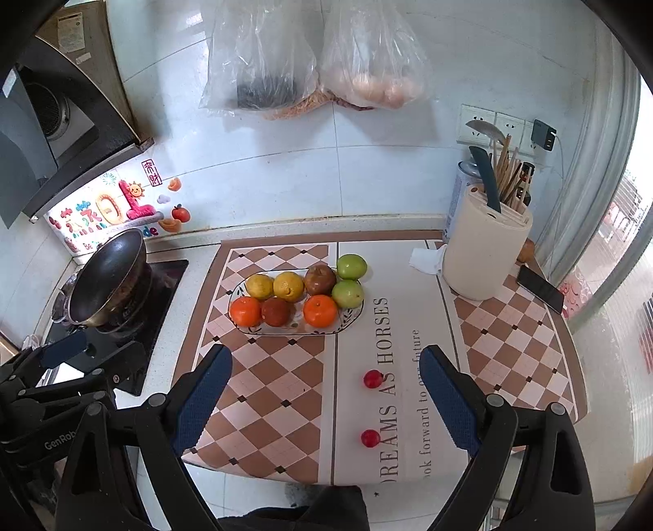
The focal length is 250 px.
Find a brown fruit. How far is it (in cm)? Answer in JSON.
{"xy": [320, 280], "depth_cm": 47.7}
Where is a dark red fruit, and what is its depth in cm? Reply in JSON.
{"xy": [277, 311], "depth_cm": 45.3}
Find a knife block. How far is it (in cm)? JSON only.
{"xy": [485, 253], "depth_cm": 38.9}
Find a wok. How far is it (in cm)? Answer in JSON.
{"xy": [108, 278], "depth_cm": 54.2}
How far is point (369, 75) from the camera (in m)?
0.279
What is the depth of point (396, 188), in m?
0.552
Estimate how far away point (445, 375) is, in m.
0.087
